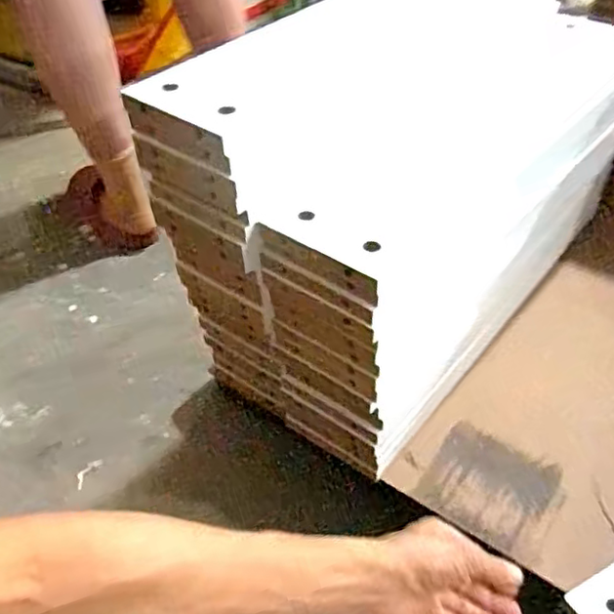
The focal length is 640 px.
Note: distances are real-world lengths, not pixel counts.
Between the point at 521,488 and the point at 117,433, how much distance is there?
50.7cm

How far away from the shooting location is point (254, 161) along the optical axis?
1.615 feet

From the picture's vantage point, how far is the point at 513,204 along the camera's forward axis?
25.68 inches

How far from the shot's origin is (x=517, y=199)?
65.4 centimetres

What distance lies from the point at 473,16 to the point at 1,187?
3.276 ft

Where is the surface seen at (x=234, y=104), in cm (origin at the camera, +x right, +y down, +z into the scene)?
(-5.4, -15.1, 49.2)

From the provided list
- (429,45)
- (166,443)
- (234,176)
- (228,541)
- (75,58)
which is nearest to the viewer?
(228,541)

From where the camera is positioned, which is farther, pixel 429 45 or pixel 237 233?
pixel 429 45

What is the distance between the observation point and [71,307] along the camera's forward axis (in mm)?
1007

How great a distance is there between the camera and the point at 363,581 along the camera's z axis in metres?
0.420

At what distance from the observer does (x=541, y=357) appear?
2.433ft

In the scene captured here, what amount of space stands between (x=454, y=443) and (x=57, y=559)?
1.414ft

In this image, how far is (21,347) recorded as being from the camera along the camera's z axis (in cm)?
96.6

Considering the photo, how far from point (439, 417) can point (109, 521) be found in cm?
41.0

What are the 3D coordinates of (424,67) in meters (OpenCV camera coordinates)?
(0.118, -0.240, 0.666)

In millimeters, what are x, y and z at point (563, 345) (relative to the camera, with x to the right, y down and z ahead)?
(301, 45, 754)

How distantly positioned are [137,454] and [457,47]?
60.5 cm

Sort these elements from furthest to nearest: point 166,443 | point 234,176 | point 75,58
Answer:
point 75,58 → point 166,443 → point 234,176

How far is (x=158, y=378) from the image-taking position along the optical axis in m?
0.909

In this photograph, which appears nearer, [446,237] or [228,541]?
[228,541]

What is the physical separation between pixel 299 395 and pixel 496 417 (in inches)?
8.54

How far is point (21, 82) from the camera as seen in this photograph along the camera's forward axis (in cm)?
170.5

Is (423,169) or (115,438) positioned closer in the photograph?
(423,169)
